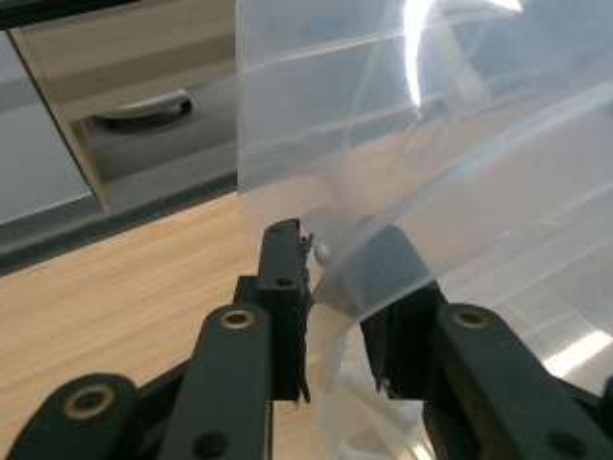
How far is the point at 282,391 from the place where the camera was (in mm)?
82

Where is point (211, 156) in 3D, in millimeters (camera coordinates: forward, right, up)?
(1608, -372, 288)

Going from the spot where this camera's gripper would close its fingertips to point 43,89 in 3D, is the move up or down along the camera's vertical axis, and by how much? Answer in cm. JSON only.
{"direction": "up", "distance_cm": 40.3}

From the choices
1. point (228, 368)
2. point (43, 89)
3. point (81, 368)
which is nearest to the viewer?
point (228, 368)

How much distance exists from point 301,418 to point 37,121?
123.6 cm

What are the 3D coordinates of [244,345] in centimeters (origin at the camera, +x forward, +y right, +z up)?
(6.5, -1.0, -1.8)

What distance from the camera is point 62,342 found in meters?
0.35

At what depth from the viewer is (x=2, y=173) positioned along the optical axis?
1187 mm

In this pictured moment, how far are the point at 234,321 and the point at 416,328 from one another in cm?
3.5

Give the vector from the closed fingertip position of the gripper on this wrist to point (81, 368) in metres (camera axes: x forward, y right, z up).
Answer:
(0.218, -0.189, -0.107)

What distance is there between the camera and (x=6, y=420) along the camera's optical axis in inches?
11.94

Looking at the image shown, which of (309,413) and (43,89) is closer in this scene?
(309,413)

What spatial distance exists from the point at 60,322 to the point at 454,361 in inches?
15.44

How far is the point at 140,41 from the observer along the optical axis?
1.20 metres

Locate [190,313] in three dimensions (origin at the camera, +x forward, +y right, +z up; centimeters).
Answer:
(36.7, -10.4, -7.4)

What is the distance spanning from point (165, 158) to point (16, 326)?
1.34 metres

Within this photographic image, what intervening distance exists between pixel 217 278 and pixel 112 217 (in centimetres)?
113.9

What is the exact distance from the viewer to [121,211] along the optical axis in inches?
54.90

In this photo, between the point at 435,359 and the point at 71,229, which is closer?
the point at 435,359

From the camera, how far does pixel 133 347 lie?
0.34 m

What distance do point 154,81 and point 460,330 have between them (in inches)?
55.00

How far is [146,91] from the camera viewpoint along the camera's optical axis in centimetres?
128.5

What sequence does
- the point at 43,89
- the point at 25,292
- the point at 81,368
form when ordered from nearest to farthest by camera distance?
the point at 81,368 < the point at 25,292 < the point at 43,89

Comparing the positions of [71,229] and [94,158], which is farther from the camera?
[94,158]

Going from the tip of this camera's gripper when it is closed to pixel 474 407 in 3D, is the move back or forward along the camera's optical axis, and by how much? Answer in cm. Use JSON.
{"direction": "back", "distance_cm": 5.5}

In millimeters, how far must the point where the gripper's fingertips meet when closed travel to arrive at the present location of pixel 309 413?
225

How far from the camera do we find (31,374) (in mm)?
330
